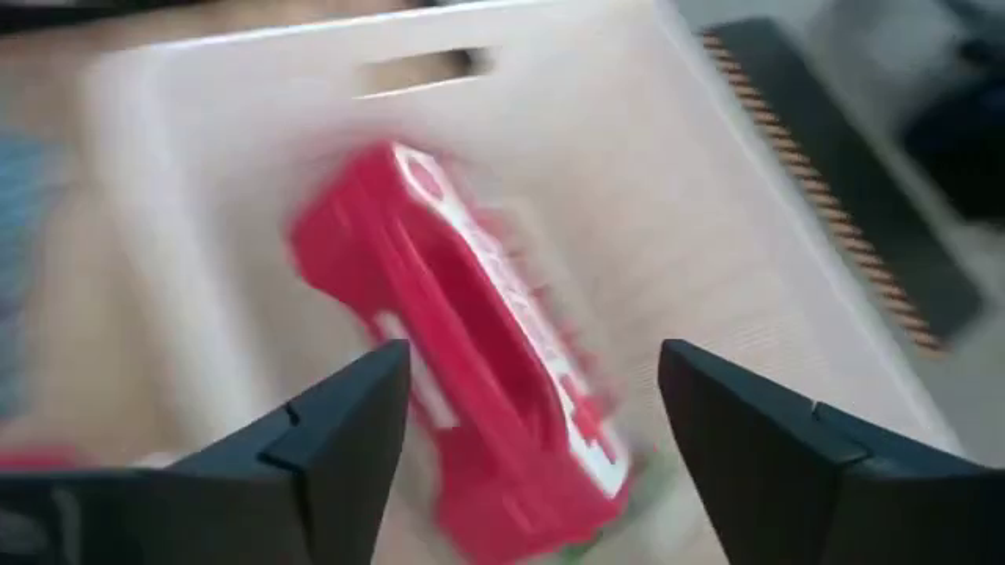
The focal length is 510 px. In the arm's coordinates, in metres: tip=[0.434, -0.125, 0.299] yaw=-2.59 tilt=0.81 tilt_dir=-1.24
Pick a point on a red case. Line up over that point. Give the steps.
Red case: pixel (470, 391)
Going straight down, the gripper lands at: (422, 470)
Gap right in the image ≈ 0.008 m
Gap up in the image ≈ 0.026 m
Image right, in the arm's axes = (cos(yaw), sin(yaw)) = (cos(-2.59), sin(-2.59)) = (-0.852, -0.524)
Image up, in the arm's axes = (-sin(yaw), cos(yaw)) = (0.524, -0.852)
Move = gap right × image right + gap up × image up = 0.008 × (-0.852, -0.524) + 0.026 × (0.524, -0.852) = (0.007, -0.026) m
Target = tip + move = (0.434, -0.125) + (0.007, -0.026) = (0.441, -0.151) m
Length of the move = √(0.007² + (-0.026)²) = 0.027 m
Lined up to begin with (within 0.02 m)? 0.027 ≥ 0.02, so no
